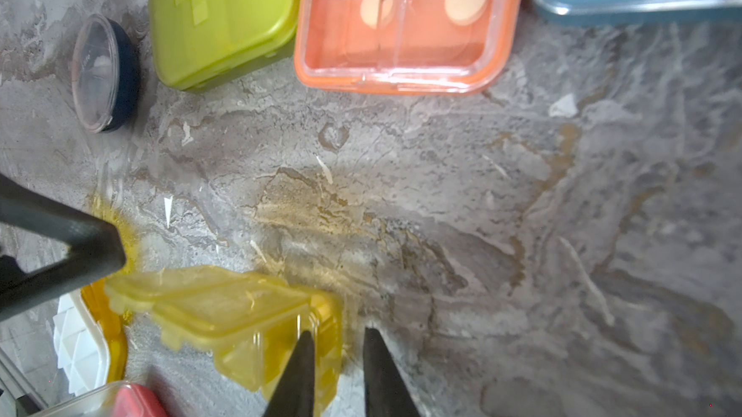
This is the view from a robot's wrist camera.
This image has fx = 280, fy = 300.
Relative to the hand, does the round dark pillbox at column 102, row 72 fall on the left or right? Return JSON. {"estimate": "left"}
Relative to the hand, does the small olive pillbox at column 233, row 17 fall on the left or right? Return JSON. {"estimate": "left"}
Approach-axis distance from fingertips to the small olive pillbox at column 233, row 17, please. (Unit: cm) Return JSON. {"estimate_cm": 7.1}
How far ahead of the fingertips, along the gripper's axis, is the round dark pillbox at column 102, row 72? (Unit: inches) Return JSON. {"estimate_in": 5.4}
